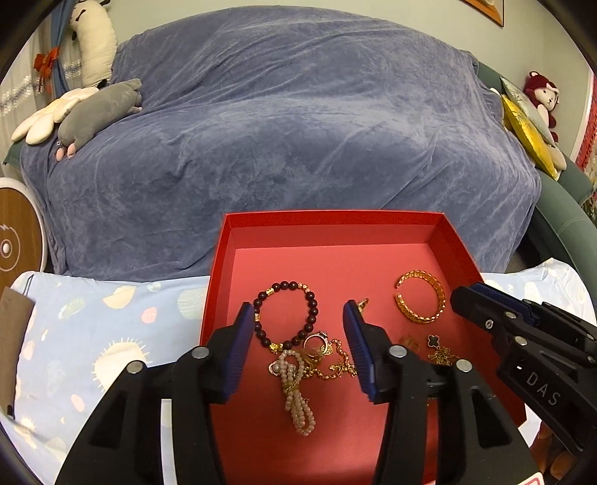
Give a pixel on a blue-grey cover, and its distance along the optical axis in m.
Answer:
(298,131), 0.515 m

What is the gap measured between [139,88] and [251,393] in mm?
1185

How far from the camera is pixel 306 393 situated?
0.153 metres

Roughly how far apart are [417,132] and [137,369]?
0.778 meters

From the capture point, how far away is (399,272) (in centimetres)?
23.1

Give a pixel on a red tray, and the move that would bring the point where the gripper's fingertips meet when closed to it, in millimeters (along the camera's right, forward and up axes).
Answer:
(335, 218), offset (36, 94, 66)

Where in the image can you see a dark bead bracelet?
(311,299)

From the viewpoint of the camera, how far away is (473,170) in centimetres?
55.0

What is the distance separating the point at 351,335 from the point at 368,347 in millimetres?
18

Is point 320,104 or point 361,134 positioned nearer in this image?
point 361,134

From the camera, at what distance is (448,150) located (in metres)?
0.545

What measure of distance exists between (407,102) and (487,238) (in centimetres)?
60.6

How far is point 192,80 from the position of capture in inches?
26.77

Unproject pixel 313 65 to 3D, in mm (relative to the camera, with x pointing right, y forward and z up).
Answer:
(52, 673, 706)

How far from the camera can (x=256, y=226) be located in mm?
224

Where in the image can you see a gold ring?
[317, 345]

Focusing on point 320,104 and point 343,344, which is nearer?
point 343,344

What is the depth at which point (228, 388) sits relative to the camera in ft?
0.218

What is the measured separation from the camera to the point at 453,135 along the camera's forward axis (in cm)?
59.0

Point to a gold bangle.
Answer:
[421,302]

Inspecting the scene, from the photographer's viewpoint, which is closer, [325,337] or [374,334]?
[374,334]

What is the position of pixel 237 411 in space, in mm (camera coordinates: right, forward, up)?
(-47, 139, -121)
